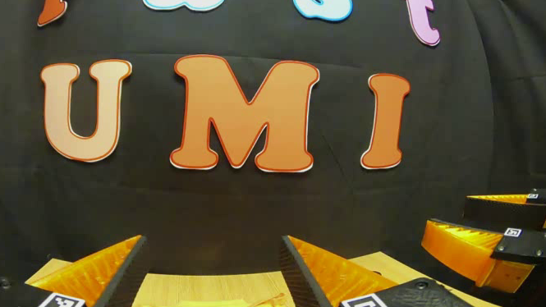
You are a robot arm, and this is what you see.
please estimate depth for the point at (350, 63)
I'd say 733 millimeters.

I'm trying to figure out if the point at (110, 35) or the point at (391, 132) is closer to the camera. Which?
The point at (110, 35) is nearer.

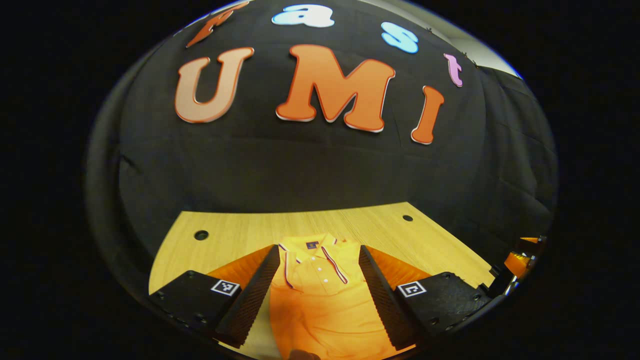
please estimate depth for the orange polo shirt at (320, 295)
I'd say 280 millimeters.

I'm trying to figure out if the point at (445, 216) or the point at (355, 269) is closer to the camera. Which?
The point at (355, 269) is nearer.

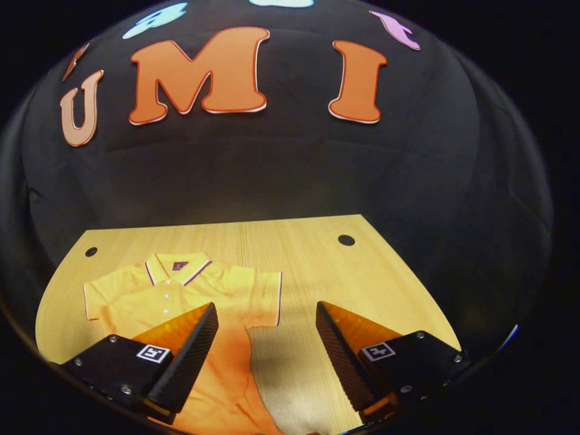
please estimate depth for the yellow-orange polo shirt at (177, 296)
I'd say 307 millimeters.

